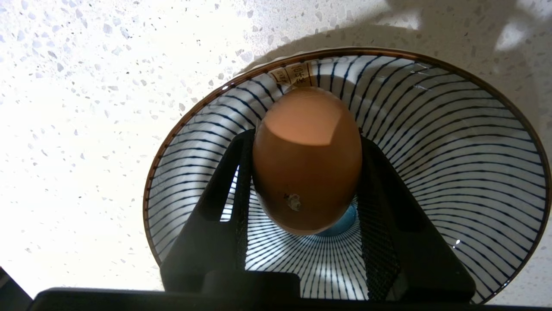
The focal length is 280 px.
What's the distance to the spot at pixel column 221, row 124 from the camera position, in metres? Approximately 0.138 m.
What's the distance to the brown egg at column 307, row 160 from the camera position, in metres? Approximately 0.093 m.
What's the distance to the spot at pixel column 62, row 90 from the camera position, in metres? Approximately 0.134 m.
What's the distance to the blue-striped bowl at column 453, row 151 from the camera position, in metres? Approximately 0.132 m.
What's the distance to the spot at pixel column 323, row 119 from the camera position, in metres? Approximately 0.097 m.
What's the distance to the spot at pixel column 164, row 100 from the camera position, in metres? Approximately 0.135 m.
